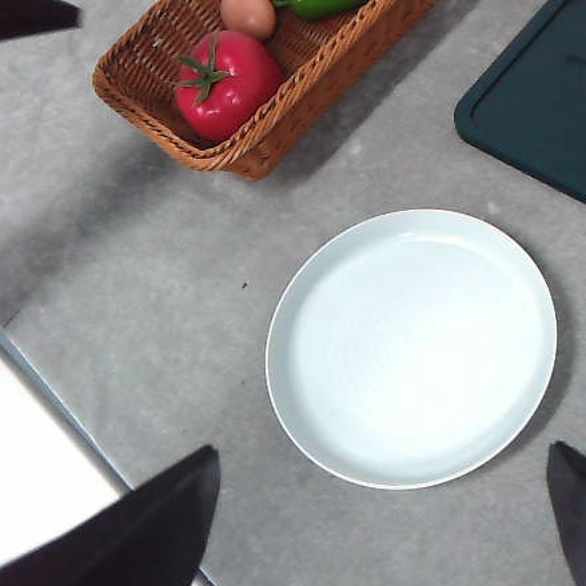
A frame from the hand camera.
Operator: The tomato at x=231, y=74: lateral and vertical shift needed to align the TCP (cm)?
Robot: 11.4 cm left, 7.9 cm up
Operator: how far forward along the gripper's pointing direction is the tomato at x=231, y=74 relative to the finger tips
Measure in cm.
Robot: approx. 38.5 cm
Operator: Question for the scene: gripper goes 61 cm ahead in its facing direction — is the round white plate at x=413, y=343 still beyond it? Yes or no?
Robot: no
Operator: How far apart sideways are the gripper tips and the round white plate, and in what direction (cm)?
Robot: 1.9 cm right
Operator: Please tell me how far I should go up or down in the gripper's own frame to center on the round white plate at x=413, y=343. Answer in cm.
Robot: 8.3 cm down
